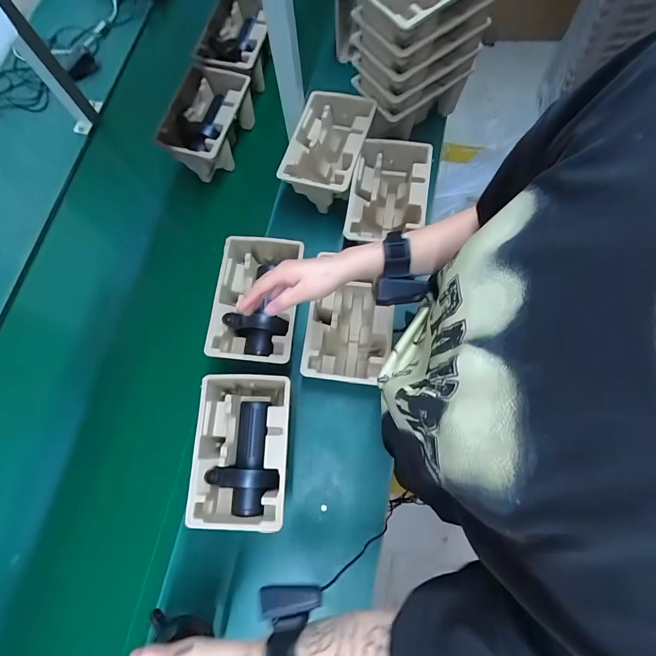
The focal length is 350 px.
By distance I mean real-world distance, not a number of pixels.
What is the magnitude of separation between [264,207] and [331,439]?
957mm

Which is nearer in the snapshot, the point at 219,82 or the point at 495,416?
the point at 495,416

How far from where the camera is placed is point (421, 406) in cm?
29.9

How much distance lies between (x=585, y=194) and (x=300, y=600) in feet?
1.503

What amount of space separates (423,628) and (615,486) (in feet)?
0.784

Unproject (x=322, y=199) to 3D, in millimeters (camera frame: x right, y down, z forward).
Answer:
(-11, -261, 716)

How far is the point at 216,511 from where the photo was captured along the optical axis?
55.0 centimetres

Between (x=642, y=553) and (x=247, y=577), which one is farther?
(x=247, y=577)

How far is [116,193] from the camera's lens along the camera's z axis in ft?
3.840

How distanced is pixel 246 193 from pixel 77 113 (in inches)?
19.45

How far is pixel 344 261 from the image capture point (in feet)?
1.477

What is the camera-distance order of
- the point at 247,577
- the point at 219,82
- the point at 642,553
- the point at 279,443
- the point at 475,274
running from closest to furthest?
the point at 642,553, the point at 475,274, the point at 279,443, the point at 247,577, the point at 219,82

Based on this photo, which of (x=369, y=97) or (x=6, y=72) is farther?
(x=6, y=72)

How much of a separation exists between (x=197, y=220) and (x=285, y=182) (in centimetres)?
78.3

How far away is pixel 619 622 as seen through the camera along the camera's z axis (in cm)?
16.2

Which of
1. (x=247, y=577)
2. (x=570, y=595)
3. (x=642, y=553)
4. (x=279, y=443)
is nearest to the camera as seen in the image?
(x=642, y=553)

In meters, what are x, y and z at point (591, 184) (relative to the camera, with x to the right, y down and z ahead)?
(0.158, -0.086, 0.210)

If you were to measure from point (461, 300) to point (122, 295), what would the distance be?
5.008 feet

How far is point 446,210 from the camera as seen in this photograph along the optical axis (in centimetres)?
150.3

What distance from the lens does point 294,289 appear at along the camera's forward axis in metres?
0.448

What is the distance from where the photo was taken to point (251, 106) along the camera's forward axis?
822 millimetres

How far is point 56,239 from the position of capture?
1.233 meters

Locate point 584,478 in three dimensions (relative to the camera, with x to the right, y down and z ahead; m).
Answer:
(0.128, 0.075, 0.176)
